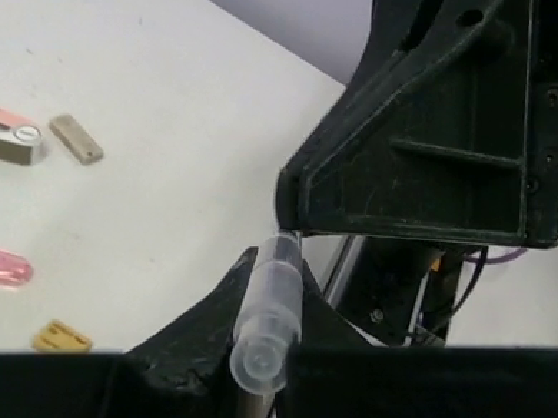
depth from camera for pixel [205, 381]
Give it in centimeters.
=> 6cm.
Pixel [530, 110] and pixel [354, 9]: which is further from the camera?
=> Pixel [354, 9].
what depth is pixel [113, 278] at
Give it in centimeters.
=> 45cm.
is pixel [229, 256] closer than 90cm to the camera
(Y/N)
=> Y.
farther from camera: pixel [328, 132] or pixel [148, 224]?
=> Pixel [148, 224].
